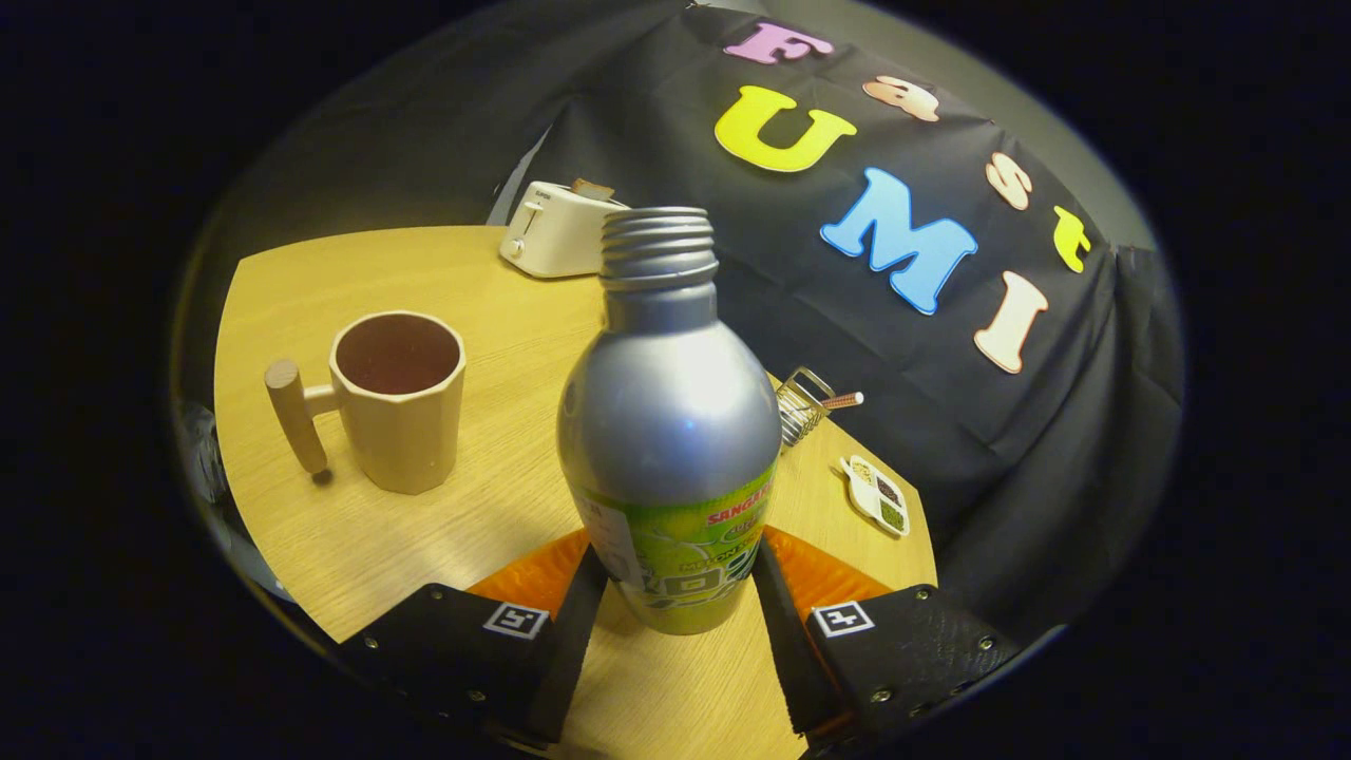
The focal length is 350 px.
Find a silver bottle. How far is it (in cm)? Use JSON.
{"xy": [667, 421], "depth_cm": 7.3}
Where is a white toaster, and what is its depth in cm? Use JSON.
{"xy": [553, 226], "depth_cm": 44.1}
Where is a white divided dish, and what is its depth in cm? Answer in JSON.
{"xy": [875, 495], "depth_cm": 42.8}
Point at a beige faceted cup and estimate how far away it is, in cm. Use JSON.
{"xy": [401, 406], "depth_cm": 12.8}
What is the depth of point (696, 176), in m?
0.68
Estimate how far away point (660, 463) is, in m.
0.07
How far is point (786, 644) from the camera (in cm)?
7.1
